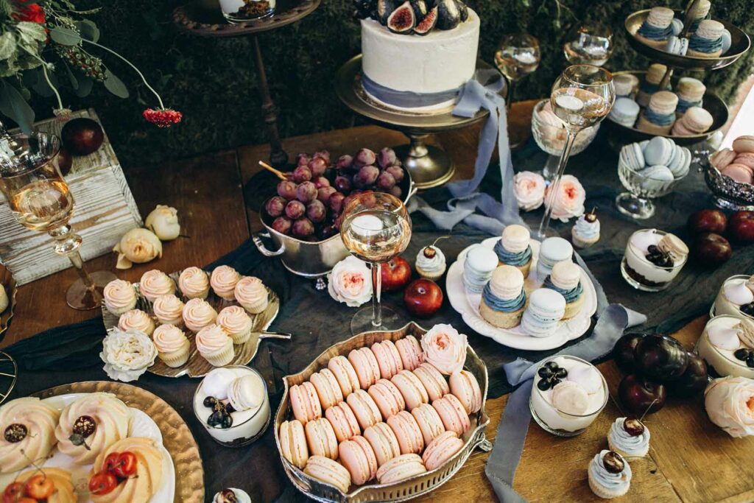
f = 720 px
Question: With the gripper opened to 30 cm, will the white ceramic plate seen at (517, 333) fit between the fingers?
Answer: Yes

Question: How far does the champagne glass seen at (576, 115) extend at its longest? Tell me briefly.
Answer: Looks like 25.0 cm.

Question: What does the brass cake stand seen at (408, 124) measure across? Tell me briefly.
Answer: About 24.6 cm across.

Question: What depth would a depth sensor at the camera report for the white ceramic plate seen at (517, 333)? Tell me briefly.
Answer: I'd say 98.1 cm.

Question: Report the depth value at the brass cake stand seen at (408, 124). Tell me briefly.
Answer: I'd estimate 111.6 cm.

